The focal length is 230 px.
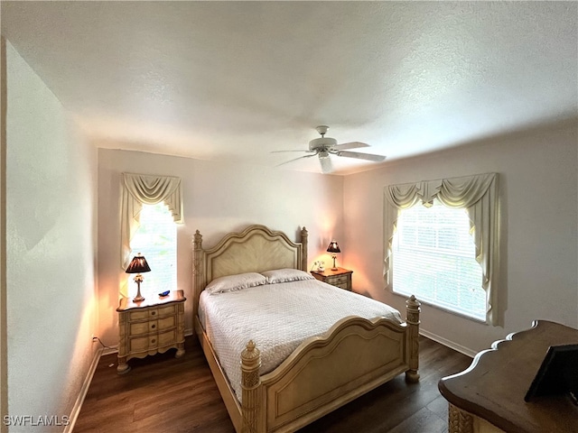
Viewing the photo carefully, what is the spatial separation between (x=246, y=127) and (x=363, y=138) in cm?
125

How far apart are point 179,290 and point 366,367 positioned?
2.37 metres

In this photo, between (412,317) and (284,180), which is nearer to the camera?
(412,317)

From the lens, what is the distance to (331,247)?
4.19 m

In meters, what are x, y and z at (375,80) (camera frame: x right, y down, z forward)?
(0.53, -0.84, 1.43)

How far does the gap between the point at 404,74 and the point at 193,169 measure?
2809 mm

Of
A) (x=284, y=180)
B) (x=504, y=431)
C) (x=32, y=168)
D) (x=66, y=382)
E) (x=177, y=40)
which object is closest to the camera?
(x=504, y=431)

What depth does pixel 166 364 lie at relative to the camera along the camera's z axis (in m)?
2.63

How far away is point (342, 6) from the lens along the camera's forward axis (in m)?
0.92

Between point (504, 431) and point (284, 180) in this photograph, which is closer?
point (504, 431)

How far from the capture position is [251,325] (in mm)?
2057

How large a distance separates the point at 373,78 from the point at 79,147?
2536mm

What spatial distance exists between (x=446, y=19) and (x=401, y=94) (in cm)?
62

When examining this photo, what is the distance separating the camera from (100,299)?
2.79 metres

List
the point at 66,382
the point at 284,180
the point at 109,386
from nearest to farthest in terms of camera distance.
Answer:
the point at 66,382
the point at 109,386
the point at 284,180

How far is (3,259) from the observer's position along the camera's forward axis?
1037 millimetres

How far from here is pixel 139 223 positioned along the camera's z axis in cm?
295

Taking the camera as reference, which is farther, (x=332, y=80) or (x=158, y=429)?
(x=158, y=429)

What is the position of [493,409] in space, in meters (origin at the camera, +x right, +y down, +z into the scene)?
(0.75, 0.71, 0.85)

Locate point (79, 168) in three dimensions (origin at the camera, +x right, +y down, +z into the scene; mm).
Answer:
(-1887, -434, 2094)

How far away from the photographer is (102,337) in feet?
9.18

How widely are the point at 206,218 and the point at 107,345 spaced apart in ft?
6.27

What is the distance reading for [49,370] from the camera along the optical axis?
57.6 inches
